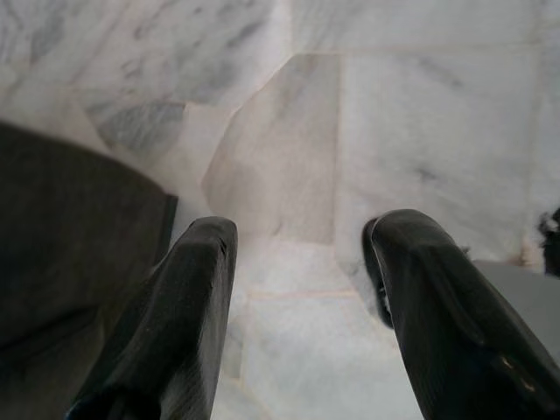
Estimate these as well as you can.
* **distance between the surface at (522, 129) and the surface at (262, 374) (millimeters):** 635
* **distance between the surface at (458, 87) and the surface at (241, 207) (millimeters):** 426
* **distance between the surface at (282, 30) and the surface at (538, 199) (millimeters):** 523
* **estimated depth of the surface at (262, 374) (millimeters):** 686
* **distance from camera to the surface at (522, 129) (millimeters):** 575
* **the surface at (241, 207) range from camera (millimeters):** 666
